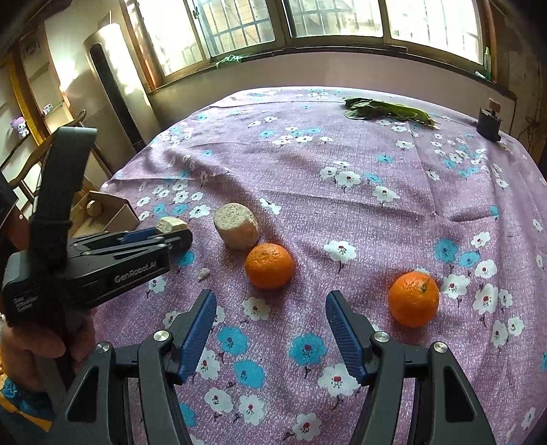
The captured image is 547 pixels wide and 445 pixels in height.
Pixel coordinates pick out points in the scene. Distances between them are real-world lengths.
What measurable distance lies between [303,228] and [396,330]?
0.115 metres

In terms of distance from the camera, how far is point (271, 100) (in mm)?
491

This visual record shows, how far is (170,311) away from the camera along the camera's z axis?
0.517ft

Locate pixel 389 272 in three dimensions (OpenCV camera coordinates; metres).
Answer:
(0.086, 0.036, 0.141)

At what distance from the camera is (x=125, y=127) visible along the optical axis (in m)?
1.424

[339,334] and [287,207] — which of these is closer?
[339,334]

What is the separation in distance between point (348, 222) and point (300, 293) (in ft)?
0.258

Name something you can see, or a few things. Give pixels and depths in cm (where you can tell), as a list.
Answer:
- wooden chair [30,162]
- tall appliance [115,86]: 114.0 cm
- small crumb [203,273]: 17.7 cm

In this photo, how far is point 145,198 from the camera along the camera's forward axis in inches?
11.58

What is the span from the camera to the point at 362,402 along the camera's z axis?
0.290 ft

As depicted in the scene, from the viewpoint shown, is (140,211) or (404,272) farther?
(140,211)

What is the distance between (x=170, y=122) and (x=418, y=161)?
6.914 feet

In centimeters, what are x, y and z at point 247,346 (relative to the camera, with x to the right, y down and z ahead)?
(-1.7, 8.4, 12.9)

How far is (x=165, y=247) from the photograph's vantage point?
0.130 meters

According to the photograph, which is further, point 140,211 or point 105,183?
point 105,183

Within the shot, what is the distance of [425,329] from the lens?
0.353 feet

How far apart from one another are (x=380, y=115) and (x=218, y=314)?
0.408 m

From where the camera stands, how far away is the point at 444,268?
13.1 centimetres
